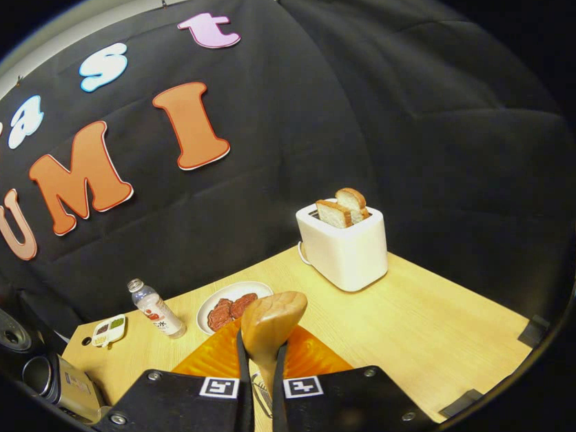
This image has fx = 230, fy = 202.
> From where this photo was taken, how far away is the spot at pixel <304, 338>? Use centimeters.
Around 10.3 centimetres.
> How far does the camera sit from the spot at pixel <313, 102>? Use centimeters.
Roughly 67.0 centimetres.
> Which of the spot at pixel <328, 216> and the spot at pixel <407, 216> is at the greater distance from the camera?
the spot at pixel <407, 216>
